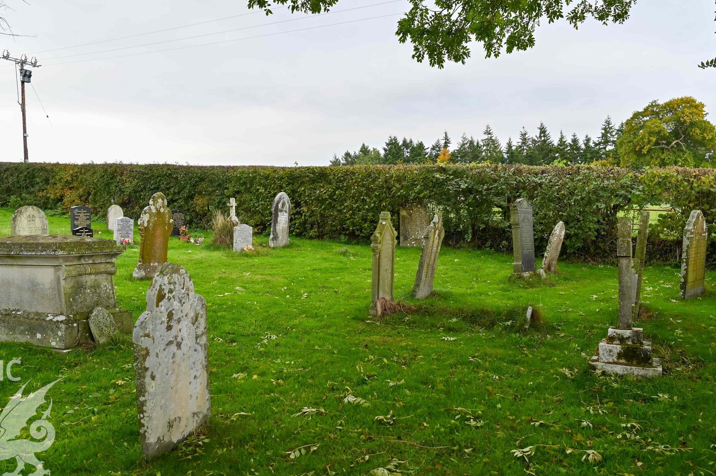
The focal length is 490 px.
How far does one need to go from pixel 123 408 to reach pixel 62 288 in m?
2.09

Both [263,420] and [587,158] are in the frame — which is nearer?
[263,420]

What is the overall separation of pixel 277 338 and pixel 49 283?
9.13 feet

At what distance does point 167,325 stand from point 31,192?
94.6 feet

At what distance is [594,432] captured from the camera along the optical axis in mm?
3970

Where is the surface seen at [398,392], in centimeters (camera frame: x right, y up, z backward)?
(41, -154, -478)

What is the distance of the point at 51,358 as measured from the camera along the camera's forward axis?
534 centimetres

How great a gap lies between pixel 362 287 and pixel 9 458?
691 cm

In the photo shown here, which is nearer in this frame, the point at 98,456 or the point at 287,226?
the point at 98,456

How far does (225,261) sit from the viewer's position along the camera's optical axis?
1283 centimetres

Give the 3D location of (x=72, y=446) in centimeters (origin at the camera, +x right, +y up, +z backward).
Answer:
(-217, -159, -363)

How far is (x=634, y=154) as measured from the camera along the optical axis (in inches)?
2091

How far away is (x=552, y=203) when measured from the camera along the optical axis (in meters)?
13.5

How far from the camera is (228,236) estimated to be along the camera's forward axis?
50.9 ft

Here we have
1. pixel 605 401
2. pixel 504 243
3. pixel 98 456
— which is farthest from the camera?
pixel 504 243

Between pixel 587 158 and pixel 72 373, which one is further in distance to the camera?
pixel 587 158

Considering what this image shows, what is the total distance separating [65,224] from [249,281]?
1505cm

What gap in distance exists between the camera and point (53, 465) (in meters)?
3.41

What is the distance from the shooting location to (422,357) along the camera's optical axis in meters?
5.81

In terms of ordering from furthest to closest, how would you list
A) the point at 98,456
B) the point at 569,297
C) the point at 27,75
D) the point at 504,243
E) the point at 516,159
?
the point at 516,159 → the point at 27,75 → the point at 504,243 → the point at 569,297 → the point at 98,456

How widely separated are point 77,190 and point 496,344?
25.0 metres

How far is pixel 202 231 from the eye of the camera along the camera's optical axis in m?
20.0

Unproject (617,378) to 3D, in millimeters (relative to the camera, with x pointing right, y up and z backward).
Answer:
(2721, -1474, -5073)
